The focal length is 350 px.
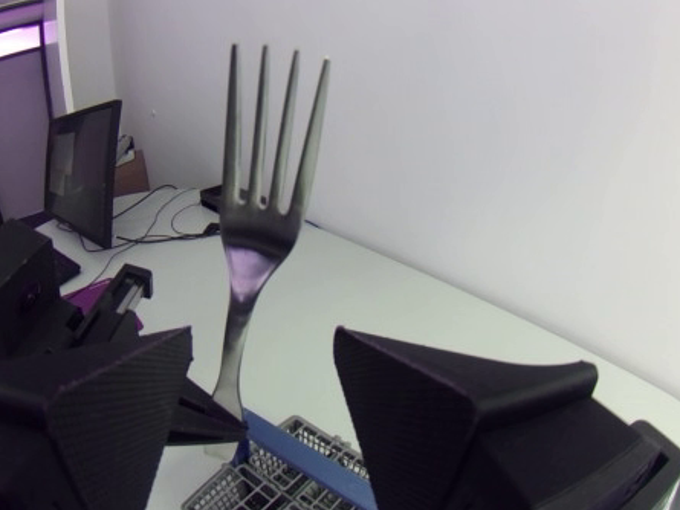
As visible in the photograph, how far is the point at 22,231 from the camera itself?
9.8 centimetres

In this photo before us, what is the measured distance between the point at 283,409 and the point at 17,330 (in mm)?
411

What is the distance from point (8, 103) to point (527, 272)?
470.8cm

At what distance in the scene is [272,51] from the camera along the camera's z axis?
865 mm

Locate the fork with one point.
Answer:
(257, 170)

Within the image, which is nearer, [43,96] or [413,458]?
[413,458]

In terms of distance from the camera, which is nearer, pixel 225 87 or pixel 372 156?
pixel 372 156

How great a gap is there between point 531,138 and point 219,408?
0.635 metres

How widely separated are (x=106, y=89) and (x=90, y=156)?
6.238 ft

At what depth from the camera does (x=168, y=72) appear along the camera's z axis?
4.339 feet

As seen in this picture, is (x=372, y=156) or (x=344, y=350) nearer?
(x=344, y=350)

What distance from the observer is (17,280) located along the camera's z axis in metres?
0.089

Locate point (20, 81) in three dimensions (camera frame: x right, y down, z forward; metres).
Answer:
(-3.491, -2.025, 2.293)

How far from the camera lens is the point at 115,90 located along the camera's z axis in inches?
78.24

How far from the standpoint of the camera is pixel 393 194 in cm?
80.0

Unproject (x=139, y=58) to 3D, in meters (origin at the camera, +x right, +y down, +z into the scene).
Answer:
(-1.086, -1.141, 1.507)

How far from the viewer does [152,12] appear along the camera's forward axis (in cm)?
124.0

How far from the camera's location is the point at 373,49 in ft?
2.206
